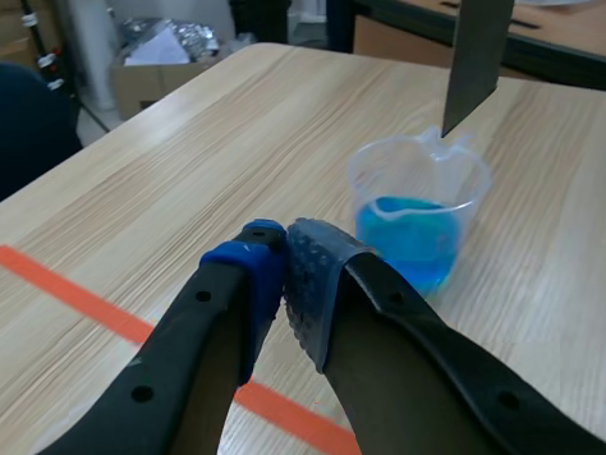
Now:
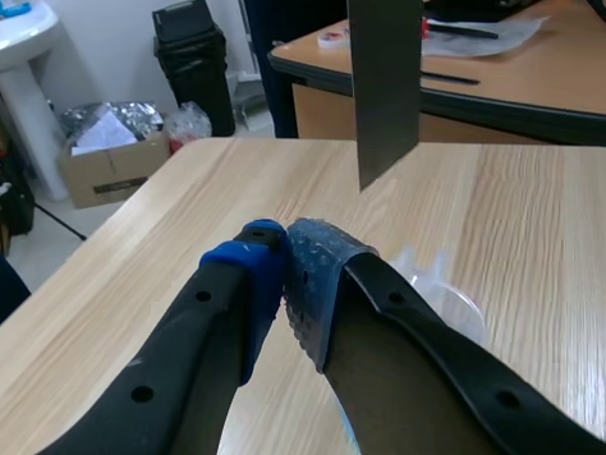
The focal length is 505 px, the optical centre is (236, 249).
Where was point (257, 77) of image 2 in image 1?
[319, 18]
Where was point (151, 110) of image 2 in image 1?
[209, 34]
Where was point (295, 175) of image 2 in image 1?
[346, 83]
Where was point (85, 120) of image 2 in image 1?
[142, 33]
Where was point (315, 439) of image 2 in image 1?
hidden
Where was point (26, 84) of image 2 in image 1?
out of view
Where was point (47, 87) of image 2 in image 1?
out of view
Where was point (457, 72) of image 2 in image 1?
[520, 17]
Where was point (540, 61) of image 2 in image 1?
[604, 18]
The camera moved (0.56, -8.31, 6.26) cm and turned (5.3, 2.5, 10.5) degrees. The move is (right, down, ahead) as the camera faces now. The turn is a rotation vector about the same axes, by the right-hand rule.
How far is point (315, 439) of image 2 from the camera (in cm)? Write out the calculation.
In image 1: hidden, so can't triangulate
Depth ≈ 33.2 cm
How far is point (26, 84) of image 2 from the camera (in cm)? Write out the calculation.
In image 1: out of view, so can't triangulate
Depth ≈ 215.3 cm
